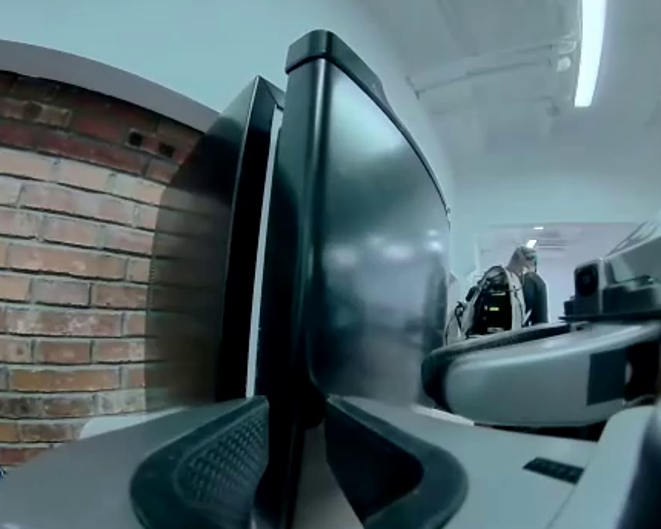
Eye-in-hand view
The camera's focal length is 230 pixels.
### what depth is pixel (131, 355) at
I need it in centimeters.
Around 36.4 cm.

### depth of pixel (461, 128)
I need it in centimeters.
235.7 cm.

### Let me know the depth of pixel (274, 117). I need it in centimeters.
Maybe 16.3 cm.

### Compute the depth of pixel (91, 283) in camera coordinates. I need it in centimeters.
Close to 31.4 cm.

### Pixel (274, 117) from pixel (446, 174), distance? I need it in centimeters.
approx 277.8 cm

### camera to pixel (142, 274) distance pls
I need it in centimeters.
Looks like 40.0 cm.

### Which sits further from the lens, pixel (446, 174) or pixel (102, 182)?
Pixel (446, 174) is further away.

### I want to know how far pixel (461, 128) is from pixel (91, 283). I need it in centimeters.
Best guess: 326.0 cm.

